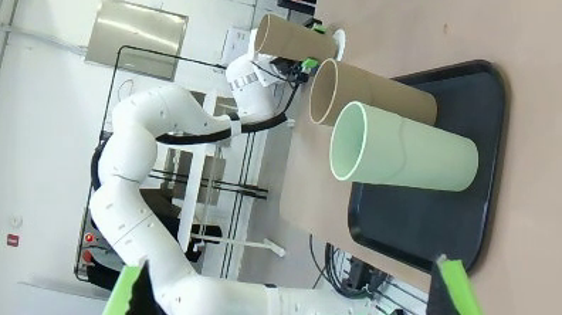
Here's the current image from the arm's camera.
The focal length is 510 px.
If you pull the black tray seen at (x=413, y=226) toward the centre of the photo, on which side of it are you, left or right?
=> left
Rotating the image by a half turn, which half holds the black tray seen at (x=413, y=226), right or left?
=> left
